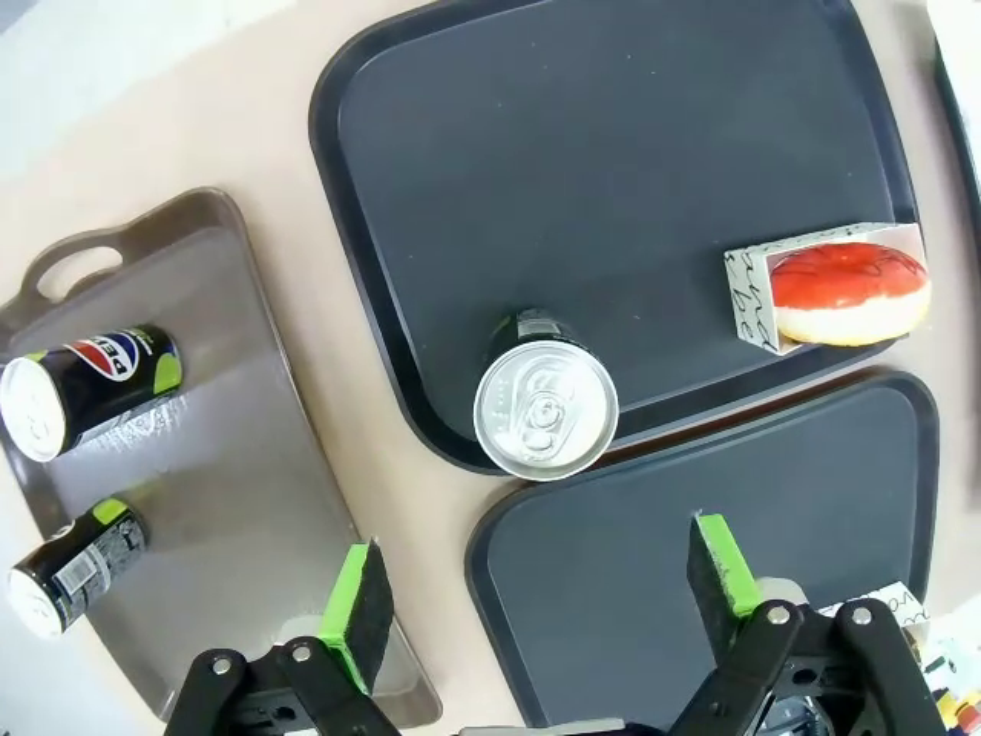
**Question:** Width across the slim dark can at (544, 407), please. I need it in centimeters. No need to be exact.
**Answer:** Something like 5cm.

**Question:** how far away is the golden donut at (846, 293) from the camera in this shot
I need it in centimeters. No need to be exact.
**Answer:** It's about 21cm away.

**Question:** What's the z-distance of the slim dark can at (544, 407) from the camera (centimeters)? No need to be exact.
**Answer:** 19cm or so.

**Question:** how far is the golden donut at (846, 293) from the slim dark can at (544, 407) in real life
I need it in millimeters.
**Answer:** My estimate is 148mm.

